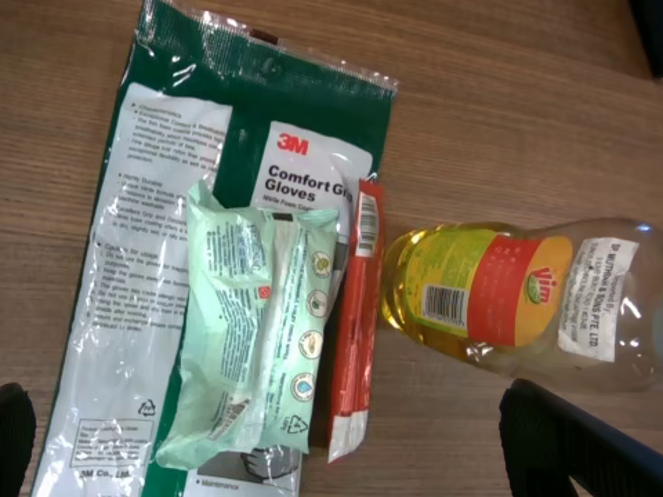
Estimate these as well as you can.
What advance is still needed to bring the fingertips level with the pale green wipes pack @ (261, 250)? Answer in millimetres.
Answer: 103
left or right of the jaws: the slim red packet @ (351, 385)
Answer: right
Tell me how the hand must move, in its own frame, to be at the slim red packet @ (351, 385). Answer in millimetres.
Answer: right 43 / down 91 / forward 105
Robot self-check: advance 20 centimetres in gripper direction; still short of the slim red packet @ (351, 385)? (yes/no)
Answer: No
